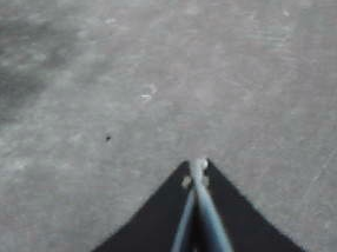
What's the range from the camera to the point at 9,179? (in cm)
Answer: 32.3cm
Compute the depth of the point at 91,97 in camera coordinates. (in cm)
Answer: 38.1cm
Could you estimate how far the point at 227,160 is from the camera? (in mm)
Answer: 314mm
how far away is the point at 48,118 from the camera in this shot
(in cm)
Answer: 36.6cm
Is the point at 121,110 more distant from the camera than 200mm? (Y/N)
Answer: Y
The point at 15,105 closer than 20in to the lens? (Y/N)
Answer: Y
